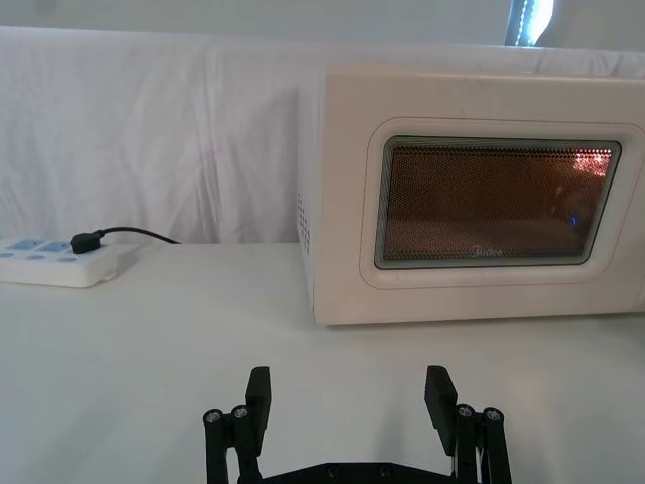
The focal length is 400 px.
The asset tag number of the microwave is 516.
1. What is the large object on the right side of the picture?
It is a microwave oven.
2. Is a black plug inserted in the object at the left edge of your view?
Yes, a black plug is inserted in it.
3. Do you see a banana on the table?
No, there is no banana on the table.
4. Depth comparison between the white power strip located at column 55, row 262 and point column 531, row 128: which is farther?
the white power strip located at column 55, row 262
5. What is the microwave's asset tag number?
516
